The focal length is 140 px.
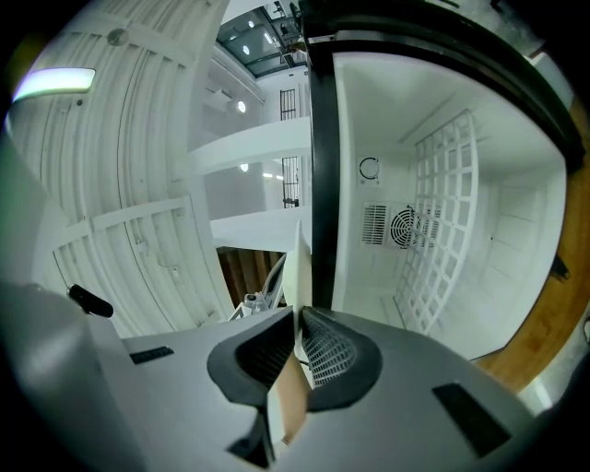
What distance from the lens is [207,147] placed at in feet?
3.400

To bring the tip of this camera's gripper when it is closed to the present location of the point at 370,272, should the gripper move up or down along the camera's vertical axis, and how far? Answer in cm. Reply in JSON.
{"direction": "down", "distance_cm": 3.4}

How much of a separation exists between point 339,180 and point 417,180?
0.918ft

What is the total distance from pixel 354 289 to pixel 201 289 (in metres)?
2.211

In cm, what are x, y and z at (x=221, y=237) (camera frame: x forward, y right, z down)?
(166.3, -99.0, -2.0)

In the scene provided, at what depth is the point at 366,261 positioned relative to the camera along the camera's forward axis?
32.5cm

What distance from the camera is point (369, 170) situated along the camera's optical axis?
0.861ft

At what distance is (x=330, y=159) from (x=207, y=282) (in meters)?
2.199

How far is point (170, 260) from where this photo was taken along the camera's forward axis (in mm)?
1345

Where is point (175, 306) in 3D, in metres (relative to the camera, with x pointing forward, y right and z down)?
(1.374, -1.628, 0.900)

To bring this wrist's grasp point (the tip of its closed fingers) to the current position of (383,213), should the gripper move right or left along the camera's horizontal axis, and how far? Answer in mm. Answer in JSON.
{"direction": "right", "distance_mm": 201}

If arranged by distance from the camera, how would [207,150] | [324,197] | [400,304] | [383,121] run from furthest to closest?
[207,150], [400,304], [383,121], [324,197]

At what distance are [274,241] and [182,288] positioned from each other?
1.463m

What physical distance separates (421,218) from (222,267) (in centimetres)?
237.7

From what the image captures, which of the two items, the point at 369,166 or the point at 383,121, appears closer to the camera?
the point at 383,121

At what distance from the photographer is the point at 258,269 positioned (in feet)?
8.575

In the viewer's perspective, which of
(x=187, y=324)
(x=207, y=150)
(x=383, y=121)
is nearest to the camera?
(x=383, y=121)

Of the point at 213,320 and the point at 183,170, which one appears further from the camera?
the point at 213,320

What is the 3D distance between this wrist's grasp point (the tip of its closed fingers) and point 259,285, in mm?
2871

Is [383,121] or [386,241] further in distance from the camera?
[386,241]

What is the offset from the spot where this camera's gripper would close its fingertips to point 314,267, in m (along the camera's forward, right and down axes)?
(0.019, 0.023, -0.026)

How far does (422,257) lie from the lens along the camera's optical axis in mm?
225

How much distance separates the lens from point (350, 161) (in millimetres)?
94

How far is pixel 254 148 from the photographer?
92.4 centimetres

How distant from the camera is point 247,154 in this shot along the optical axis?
0.957 m

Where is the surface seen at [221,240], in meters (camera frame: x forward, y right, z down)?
(1.691, -1.006, 0.016)

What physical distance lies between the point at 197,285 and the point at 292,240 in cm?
159.5
